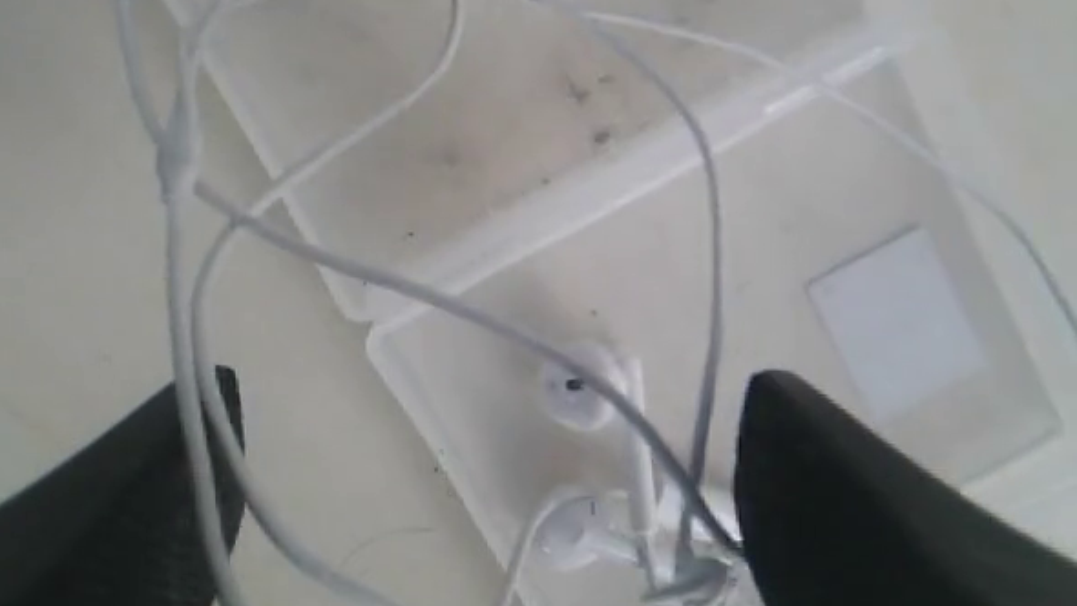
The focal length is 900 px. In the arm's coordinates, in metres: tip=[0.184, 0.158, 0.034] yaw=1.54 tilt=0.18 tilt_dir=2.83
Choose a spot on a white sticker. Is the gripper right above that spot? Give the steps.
White sticker: at (895, 322)
Going straight down, the gripper lands at: (470, 305)
Offset right in the image: about 0.082 m
Offset up in the image: about -0.003 m
Image right, in the arm's axes = (cos(yaw), sin(yaw)) = (cos(1.54), sin(1.54)) = (0.031, 1.000)
Image up, in the arm's axes = (-sin(yaw), cos(yaw)) = (-1.000, 0.031)
Move = offset right * image right + offset up * image up = 0.082 * (0.031, 1.000) + (-0.003) * (-1.000, 0.031) = (0.006, 0.082) m
Target = tip + move = (0.184, 0.158) + (0.006, 0.082) = (0.190, 0.240) m
Distance to move = sqrt(0.006^2 + 0.082^2) = 0.082 m
Lined up (within 0.02 m)? 0.082 >= 0.02, so no
